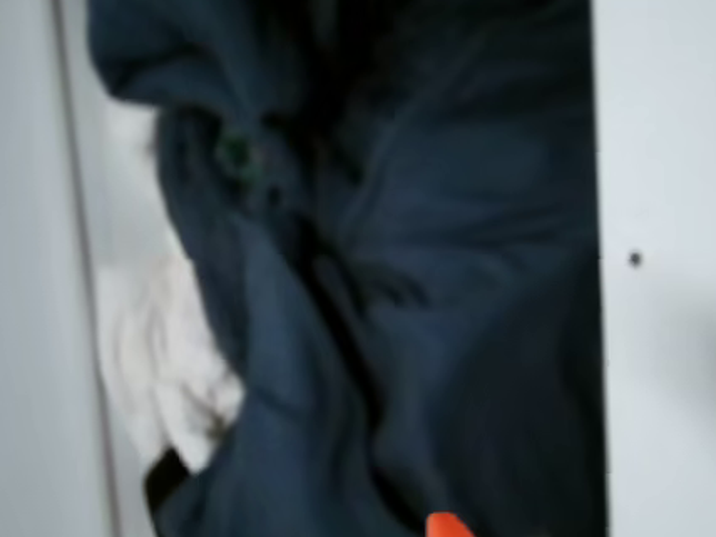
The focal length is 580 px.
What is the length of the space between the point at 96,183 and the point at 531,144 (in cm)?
85.1

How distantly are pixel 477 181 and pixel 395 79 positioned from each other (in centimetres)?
12.4

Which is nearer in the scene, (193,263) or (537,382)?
(537,382)

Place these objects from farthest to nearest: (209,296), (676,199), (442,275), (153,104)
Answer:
(209,296) > (153,104) > (442,275) > (676,199)

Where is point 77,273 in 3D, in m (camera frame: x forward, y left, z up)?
(1.036, 0.482, -0.008)

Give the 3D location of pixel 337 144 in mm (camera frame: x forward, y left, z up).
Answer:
(536, 19, 115)

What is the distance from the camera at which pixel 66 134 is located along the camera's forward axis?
38.44 inches

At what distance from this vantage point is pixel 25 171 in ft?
3.17

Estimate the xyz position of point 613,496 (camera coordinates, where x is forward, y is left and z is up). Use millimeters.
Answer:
(343, -150, -134)

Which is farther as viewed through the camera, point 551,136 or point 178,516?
point 178,516

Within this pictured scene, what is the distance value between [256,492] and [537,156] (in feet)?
1.59

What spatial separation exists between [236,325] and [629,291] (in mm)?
651

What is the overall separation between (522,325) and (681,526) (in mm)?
162

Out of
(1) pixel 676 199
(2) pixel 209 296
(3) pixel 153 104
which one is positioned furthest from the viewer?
(2) pixel 209 296

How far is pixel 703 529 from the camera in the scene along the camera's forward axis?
0.29 metres

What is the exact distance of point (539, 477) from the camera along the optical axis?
0.47m

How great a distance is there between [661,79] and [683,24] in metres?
0.03

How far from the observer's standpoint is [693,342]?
28.6cm

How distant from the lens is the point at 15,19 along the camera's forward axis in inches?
35.85

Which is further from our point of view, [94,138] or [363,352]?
[94,138]

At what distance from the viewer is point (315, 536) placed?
580mm

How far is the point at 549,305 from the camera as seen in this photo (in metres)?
0.41

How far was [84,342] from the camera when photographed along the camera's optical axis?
42.01 inches
